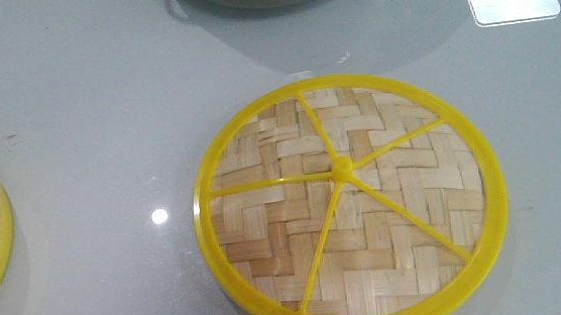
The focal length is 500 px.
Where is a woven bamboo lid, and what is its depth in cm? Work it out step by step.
Position in the image: (351, 197)
Edge pixels: (194, 192), (506, 221)
Size in pixels = √((506 − 194)² + (221 − 192)²) = 313 px
Actual size ≈ 21.7 cm
Distance = focal length × actual size ÷ size in pixels = 500 × 21.7 ÷ 313 = 34.7 cm
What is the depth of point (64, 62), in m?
0.489
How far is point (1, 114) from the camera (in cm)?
46.9
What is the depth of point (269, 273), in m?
0.336
